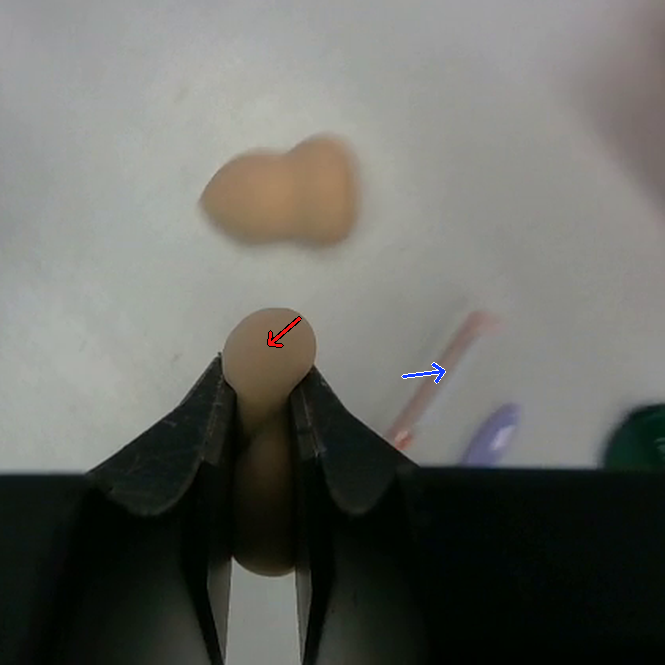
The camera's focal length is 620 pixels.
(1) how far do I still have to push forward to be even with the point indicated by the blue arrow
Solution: About 53 mm.
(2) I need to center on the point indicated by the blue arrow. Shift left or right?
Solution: Right.
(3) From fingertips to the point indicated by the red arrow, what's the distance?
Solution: About 27 mm.
